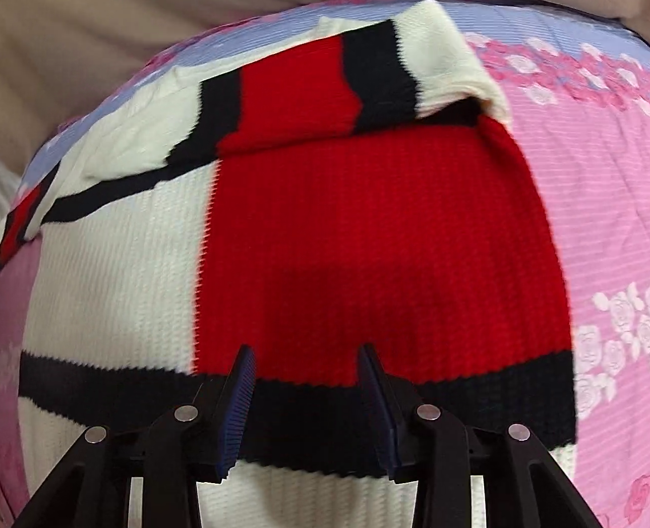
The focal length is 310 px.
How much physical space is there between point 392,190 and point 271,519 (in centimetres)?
20.3

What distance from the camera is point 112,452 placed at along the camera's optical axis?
0.057m

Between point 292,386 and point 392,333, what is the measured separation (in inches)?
2.28

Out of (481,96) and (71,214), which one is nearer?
(481,96)

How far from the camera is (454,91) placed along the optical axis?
0.188 m

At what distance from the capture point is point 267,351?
16.3cm

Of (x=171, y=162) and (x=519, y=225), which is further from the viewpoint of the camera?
(x=171, y=162)

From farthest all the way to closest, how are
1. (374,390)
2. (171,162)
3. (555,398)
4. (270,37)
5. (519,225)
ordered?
(270,37) > (171,162) > (519,225) > (555,398) > (374,390)

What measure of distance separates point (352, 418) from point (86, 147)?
0.486m

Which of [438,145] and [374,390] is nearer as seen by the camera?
[374,390]

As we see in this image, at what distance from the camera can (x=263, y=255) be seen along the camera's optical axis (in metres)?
0.190

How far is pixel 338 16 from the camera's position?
0.329 metres

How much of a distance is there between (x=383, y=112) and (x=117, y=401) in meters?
0.282

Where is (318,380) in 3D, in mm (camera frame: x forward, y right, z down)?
(149, -3, 59)

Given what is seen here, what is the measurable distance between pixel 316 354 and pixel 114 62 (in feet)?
2.241

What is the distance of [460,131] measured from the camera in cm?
19.9

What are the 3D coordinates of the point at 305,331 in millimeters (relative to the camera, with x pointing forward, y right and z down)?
(163, -10, 36)

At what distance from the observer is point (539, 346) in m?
0.129

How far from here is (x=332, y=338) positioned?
15.8cm

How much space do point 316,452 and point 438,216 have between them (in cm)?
14.5

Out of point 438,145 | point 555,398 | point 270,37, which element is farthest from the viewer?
point 270,37

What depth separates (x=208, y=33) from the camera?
43.0 centimetres

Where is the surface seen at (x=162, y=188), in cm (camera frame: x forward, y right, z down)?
(24.7, -14.4, -6.9)
